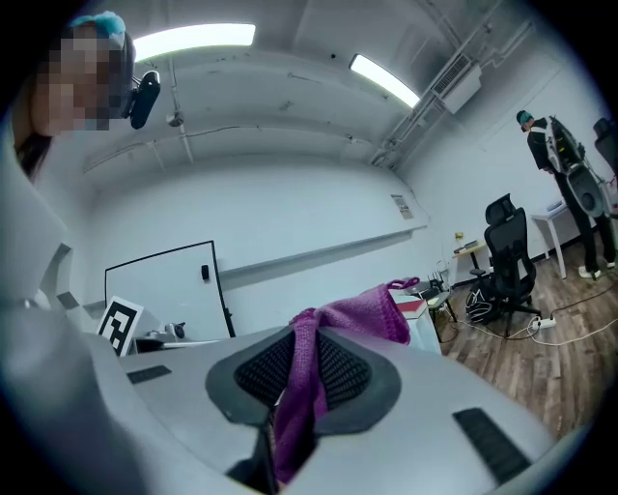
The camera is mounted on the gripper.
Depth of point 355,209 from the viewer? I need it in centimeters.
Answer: 191.6 centimeters.
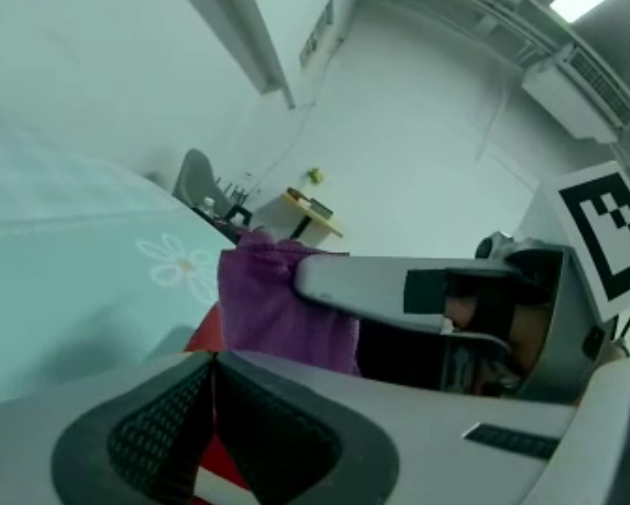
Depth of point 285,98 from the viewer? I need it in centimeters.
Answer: 218.1 centimeters.
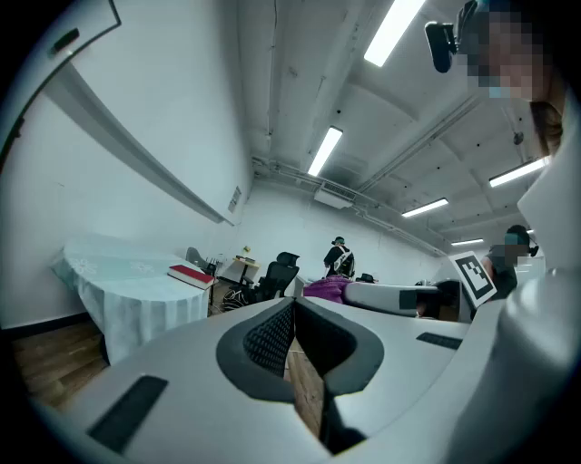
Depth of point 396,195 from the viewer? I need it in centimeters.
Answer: 323.2 centimeters.
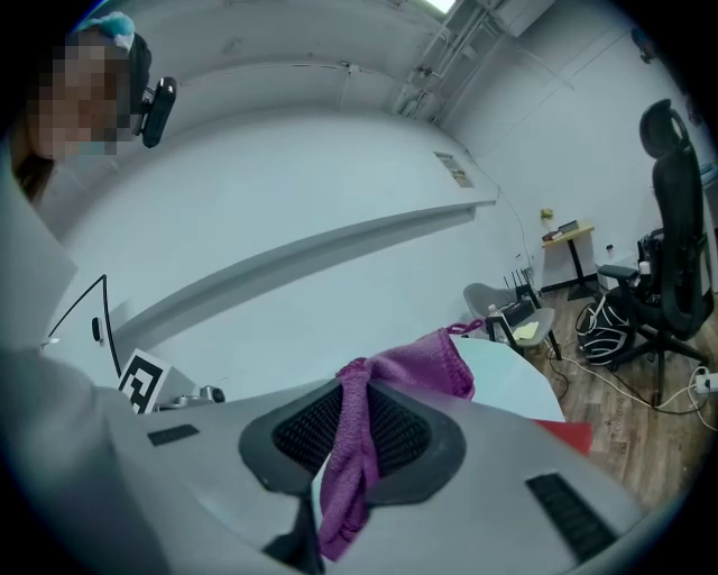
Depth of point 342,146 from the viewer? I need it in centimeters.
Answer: 108.3 centimeters.
